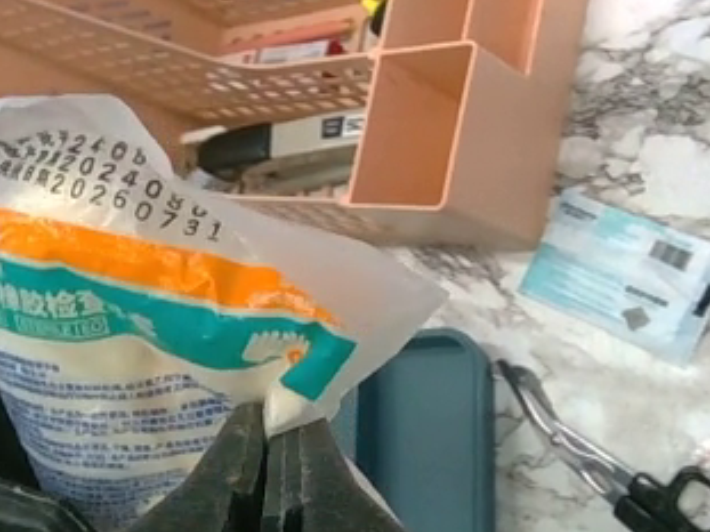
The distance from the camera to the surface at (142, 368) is 14.2 centimetres.
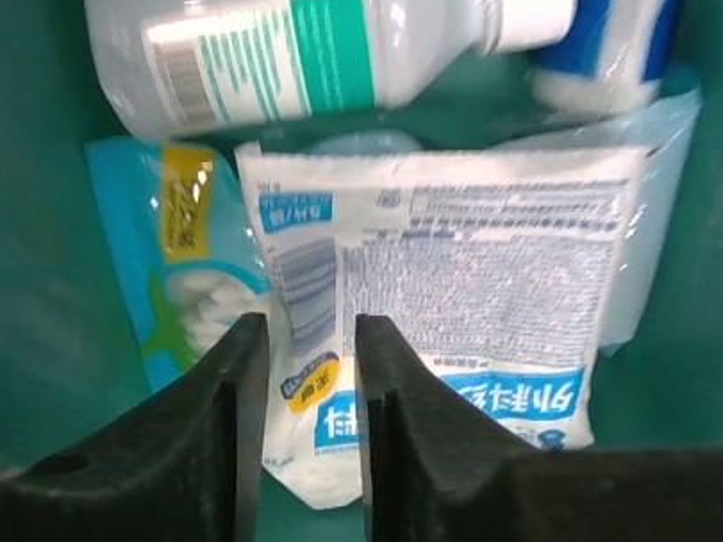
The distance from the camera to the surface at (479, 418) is 9.1 centimetres.
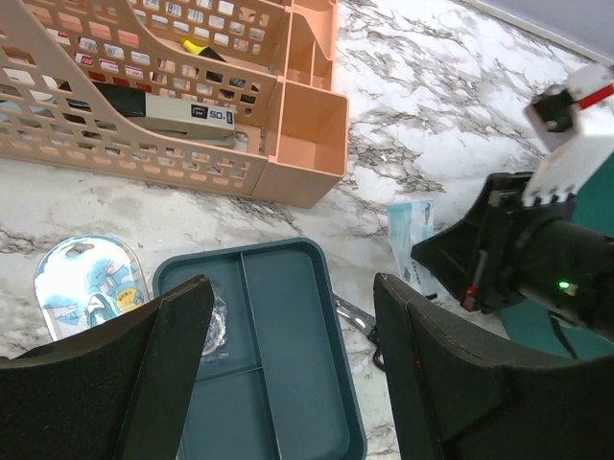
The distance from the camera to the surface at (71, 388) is 6.1 centimetres.
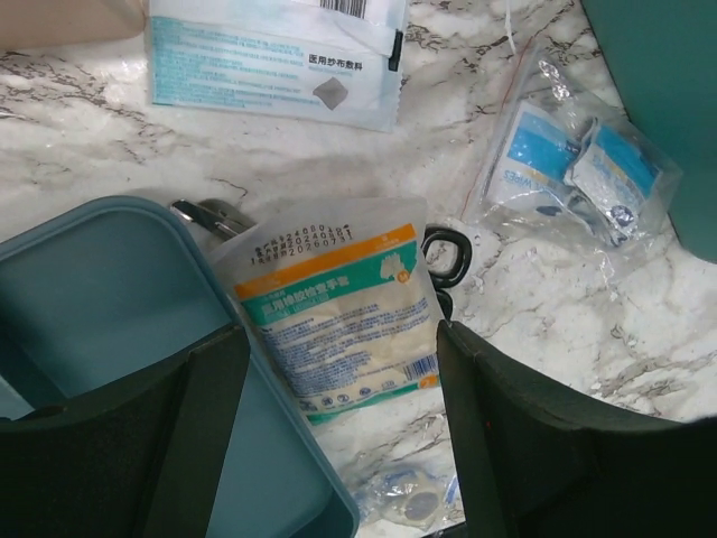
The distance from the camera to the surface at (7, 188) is 16.1 centimetres.
